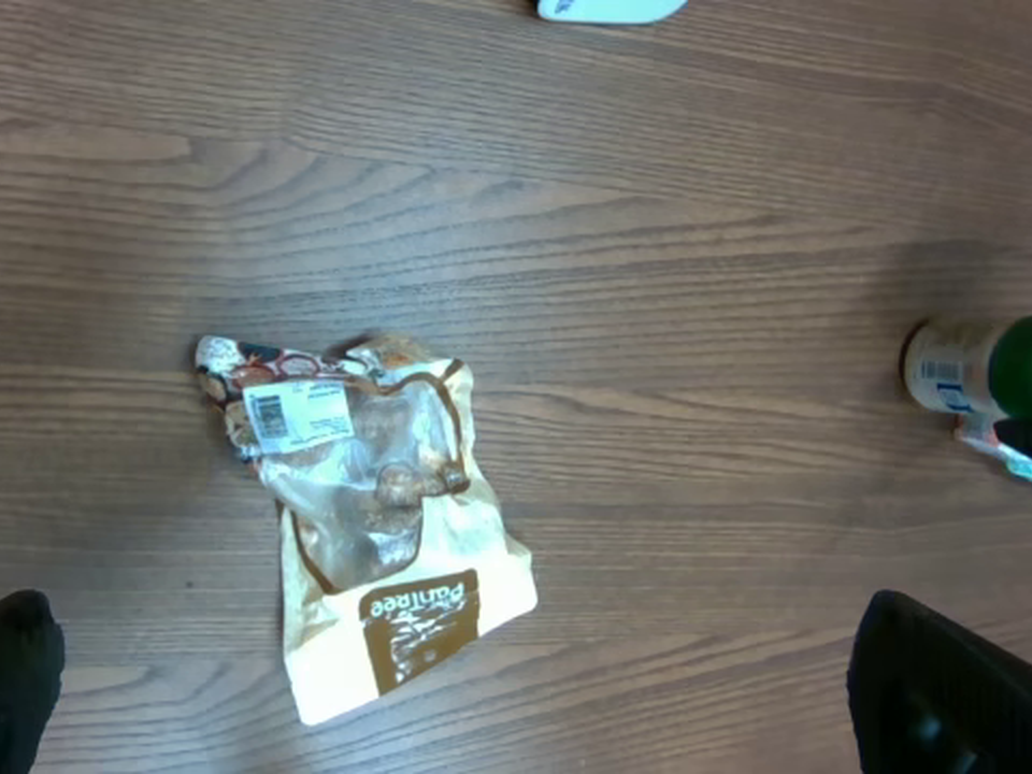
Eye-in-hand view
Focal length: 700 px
[request] In the wrist camera image, does the white barcode label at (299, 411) need to be moved right or left to be at the green plastic bottle?
[reply] Right.
[request] In this gripper camera view, is the white barcode label too wide to fit between fingers that open to 8 cm? (Y/N)
[reply] N.
